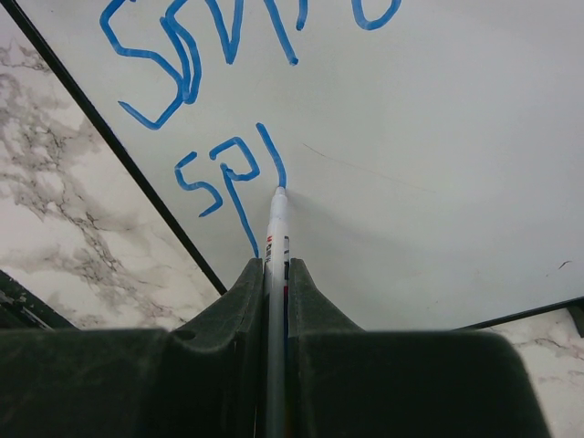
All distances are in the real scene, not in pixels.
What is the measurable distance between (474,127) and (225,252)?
0.146 metres

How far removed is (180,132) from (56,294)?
293mm

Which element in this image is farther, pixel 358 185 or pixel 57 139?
pixel 57 139

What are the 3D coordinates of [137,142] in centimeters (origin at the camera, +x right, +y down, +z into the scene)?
(-7.6, -3.8, 17.2)

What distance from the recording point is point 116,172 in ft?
1.176

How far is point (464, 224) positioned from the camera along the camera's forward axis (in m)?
0.196

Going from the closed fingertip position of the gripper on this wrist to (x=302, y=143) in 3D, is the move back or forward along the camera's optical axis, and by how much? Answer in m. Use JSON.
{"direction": "forward", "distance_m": 0.024}

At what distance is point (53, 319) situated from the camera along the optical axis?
0.364 m

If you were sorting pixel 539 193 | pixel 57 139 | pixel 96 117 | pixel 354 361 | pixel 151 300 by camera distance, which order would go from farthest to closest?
pixel 57 139
pixel 151 300
pixel 539 193
pixel 96 117
pixel 354 361

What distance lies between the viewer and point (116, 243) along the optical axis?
0.349 metres

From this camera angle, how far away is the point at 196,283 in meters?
0.321

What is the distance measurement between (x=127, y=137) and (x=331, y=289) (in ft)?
0.473

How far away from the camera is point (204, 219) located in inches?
7.78

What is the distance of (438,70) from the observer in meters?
0.153

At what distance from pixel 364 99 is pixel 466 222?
0.297 feet

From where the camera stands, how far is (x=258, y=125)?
0.168m

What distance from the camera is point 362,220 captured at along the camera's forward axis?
196 mm

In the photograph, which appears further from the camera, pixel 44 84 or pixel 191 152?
pixel 44 84

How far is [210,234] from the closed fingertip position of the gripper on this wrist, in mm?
69

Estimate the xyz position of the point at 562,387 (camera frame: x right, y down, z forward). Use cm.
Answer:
(18.4, 11.4, 24.3)

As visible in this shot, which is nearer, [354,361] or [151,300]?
[354,361]

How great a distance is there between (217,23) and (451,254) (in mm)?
170

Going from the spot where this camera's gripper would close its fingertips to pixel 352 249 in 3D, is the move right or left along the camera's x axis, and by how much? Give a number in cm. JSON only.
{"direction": "right", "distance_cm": 4.0}

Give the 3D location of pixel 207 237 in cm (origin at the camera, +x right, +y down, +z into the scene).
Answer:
(-5.0, 0.9, 20.4)

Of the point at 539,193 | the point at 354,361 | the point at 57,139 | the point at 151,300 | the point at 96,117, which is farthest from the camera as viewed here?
the point at 57,139

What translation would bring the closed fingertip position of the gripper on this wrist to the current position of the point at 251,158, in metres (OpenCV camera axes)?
(-0.015, -0.051, 0.029)

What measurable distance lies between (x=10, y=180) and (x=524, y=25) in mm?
482
